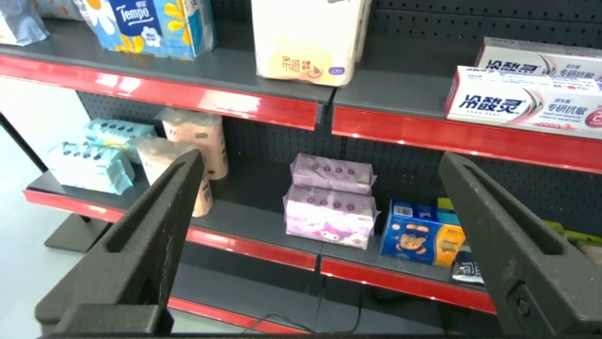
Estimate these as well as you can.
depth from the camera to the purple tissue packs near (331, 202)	696 mm
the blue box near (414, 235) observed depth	647 mm
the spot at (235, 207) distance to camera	800 mm
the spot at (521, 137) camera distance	402 mm
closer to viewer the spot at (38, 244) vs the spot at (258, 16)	the spot at (258, 16)
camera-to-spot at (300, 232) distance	722 mm
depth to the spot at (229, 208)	796 mm
